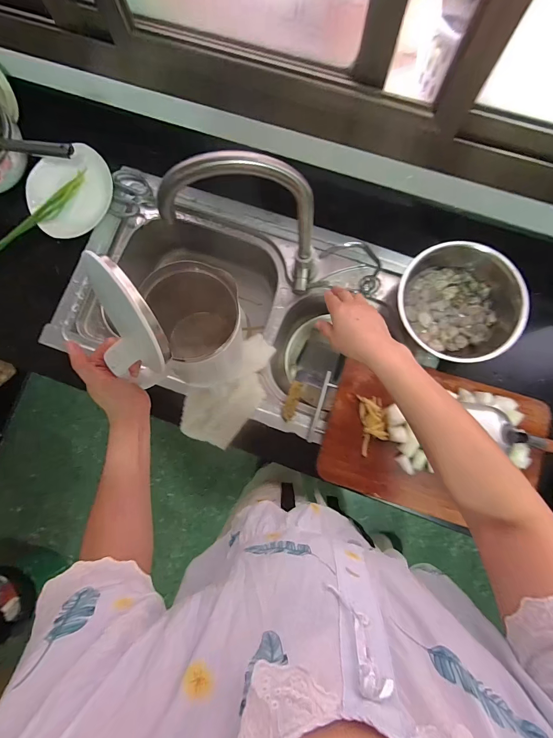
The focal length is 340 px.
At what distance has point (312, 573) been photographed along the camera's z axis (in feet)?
0.934

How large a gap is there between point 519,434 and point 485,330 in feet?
0.683

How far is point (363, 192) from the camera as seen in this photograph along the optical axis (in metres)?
0.758

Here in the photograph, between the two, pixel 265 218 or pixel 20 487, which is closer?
pixel 265 218

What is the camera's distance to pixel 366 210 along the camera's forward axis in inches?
30.75

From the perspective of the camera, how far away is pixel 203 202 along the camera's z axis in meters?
0.759

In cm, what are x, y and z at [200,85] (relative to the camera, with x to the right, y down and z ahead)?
(-16.2, -60.2, 71.9)

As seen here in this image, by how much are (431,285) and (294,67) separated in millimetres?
440

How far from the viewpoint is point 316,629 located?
0.239m

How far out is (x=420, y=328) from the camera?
2.253 feet

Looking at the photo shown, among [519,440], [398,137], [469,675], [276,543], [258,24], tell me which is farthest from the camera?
[398,137]

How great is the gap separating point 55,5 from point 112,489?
2.399 feet

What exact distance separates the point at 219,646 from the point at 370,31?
2.166 ft

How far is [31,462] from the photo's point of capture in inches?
57.86

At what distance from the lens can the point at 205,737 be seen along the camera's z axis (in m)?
0.173

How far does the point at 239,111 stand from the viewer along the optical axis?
0.752 m

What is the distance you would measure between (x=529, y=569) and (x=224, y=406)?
0.522 meters

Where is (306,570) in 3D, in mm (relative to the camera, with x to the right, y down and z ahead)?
(25, 170, 286)

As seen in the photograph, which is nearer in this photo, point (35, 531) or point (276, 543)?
point (276, 543)

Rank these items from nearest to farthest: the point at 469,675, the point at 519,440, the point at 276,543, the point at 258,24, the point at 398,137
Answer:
the point at 469,675 → the point at 276,543 → the point at 258,24 → the point at 519,440 → the point at 398,137

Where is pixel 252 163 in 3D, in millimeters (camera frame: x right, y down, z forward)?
(-32, -275, 452)

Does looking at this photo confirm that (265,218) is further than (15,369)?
No

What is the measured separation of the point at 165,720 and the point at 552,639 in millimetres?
257
